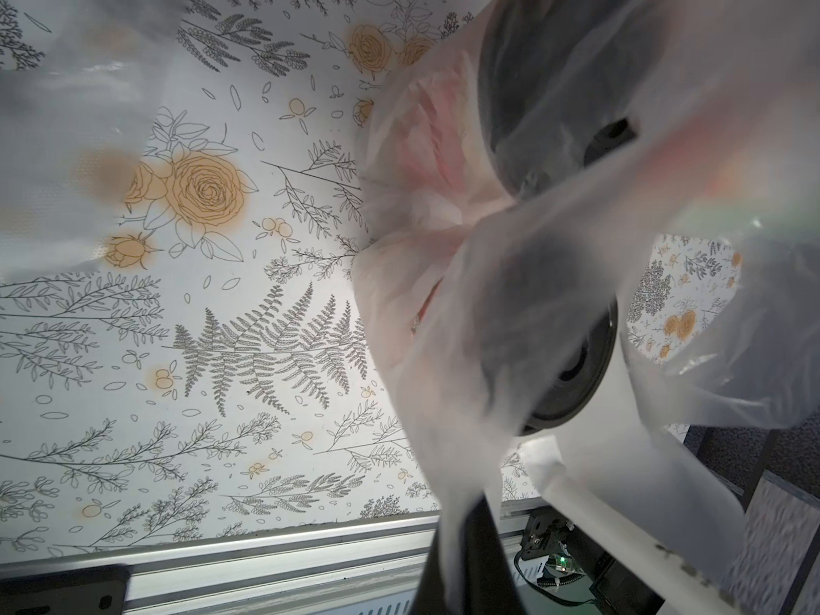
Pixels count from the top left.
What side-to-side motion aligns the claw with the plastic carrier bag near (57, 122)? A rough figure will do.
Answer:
214 millimeters left, roughly.
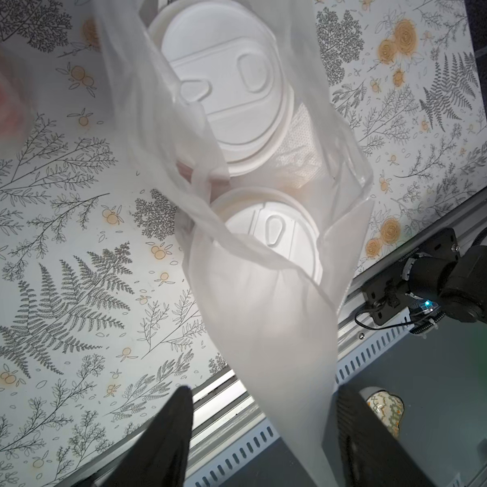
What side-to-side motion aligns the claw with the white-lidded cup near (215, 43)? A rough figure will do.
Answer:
23 millimeters left, roughly.
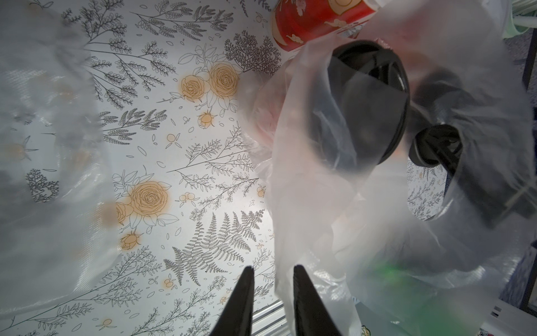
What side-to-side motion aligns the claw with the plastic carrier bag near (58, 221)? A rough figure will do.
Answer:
232 millimeters left, roughly.
